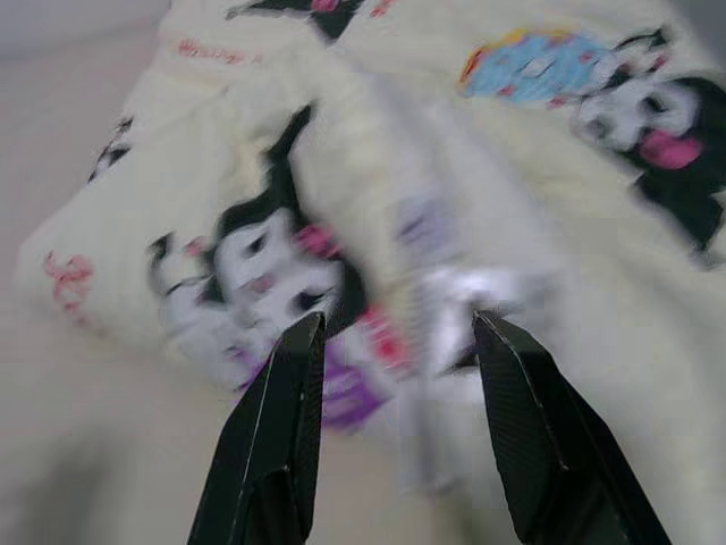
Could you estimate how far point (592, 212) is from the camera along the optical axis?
346mm

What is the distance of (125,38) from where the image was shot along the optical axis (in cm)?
86.4

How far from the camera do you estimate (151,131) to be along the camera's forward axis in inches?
21.27

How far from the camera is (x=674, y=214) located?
13.21 inches

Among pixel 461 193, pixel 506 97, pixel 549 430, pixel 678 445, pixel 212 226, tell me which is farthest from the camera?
pixel 506 97

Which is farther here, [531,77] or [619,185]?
[531,77]

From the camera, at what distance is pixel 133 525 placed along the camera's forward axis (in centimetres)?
33.8

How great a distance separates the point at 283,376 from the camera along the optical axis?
84 mm

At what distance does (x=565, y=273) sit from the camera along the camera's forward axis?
8.21 inches

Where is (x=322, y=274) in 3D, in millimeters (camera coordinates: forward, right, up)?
(315, -28, -5)

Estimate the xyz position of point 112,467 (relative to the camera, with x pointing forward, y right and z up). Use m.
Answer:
(0.367, -0.201, -0.159)

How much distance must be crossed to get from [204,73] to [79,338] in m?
0.36

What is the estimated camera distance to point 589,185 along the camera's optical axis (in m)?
0.36

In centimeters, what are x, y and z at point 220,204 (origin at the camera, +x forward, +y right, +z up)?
(35.9, -11.1, 4.9)

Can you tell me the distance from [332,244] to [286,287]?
44 mm

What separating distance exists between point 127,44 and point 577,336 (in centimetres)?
94.4

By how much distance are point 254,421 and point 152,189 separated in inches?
14.31

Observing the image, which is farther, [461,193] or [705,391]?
[461,193]

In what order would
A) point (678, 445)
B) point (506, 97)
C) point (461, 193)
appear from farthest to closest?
point (506, 97) > point (461, 193) > point (678, 445)

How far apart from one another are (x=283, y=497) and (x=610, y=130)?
41.7cm

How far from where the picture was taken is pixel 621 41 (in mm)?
443

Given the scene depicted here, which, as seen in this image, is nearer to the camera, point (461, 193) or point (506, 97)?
point (461, 193)

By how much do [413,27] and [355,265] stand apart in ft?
1.23
